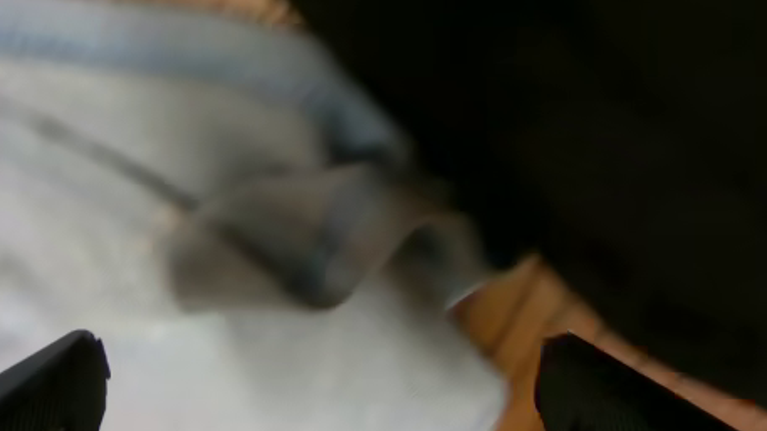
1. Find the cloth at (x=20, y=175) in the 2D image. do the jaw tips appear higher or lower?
In the 2D image, the jaw tips appear lower than the cloth at (x=20, y=175).
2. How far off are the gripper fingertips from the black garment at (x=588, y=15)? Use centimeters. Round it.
Looks like 8 cm.
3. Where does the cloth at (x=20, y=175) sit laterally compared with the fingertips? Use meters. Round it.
For the cloth at (x=20, y=175): 0.07 m left.
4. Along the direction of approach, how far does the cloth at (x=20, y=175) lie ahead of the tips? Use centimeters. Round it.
Roughly 4 cm ahead of the tips.
